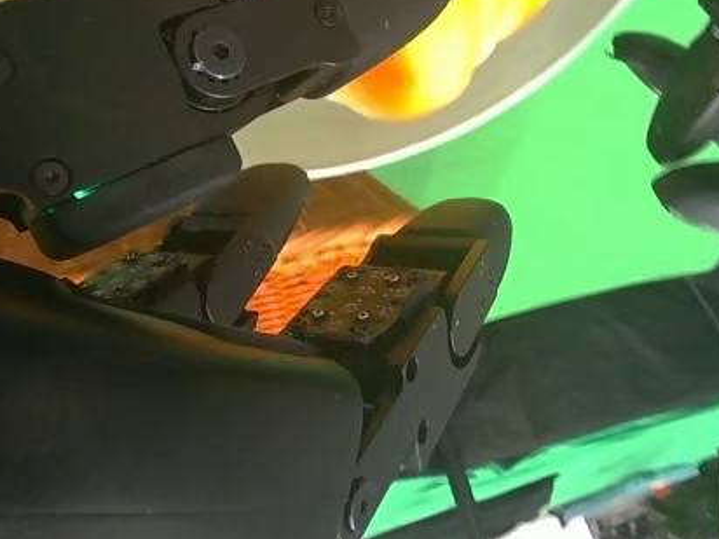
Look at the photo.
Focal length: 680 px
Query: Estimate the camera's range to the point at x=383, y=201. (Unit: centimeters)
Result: 31.8 cm
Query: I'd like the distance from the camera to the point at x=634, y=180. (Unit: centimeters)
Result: 50.5 cm
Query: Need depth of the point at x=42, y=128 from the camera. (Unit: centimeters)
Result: 7.0 cm
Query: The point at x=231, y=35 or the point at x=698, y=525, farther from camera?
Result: the point at x=698, y=525
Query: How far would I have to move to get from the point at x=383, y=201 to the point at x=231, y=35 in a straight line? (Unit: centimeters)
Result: 24.1 cm
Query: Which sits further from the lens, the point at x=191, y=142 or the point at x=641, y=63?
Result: the point at x=641, y=63
